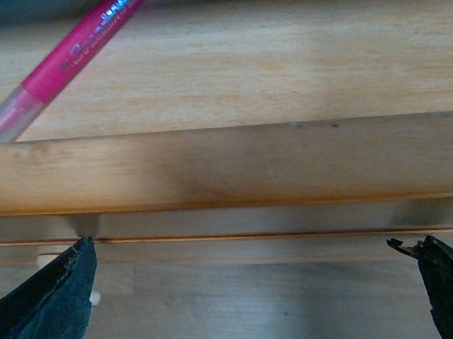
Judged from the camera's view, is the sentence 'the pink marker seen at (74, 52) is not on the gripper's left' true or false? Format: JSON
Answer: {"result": "false"}
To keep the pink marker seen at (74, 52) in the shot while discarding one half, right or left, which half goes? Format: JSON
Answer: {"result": "right"}
